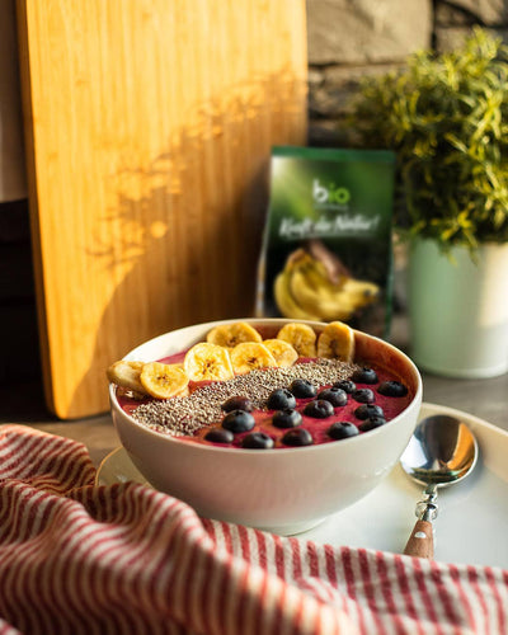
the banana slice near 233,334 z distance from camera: 59 centimeters
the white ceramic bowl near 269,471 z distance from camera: 47 centimeters
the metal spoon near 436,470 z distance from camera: 56 centimeters
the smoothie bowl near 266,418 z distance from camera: 51 centimeters
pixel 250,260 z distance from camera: 75 centimeters
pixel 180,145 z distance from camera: 70 centimeters
